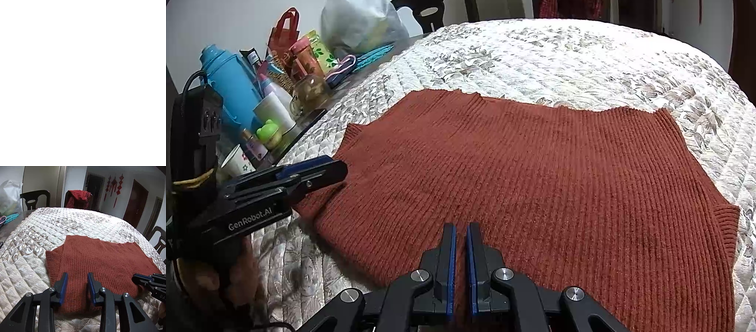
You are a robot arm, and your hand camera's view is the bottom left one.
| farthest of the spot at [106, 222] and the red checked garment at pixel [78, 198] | red checked garment at pixel [78, 198] |
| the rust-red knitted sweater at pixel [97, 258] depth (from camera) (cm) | 18 |
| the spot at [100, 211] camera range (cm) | 326 |
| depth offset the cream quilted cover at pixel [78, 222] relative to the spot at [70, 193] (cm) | -54 |
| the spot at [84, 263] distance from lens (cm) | 16 |
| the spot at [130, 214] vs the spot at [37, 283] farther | spot at [130, 214] |
